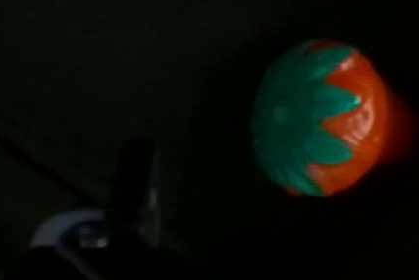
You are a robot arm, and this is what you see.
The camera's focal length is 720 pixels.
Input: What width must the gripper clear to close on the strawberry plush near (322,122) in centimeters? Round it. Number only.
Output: 5
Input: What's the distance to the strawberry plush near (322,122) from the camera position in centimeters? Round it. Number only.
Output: 20
